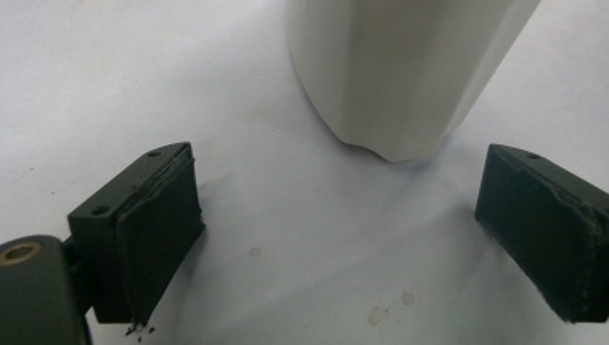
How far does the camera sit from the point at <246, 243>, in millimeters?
100 mm
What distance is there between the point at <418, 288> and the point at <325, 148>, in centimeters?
5.0 cm
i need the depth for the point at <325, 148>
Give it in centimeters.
11.3 cm
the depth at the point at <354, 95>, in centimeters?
8.8 cm
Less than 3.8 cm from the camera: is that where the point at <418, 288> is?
No
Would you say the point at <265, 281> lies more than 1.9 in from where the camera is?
Yes
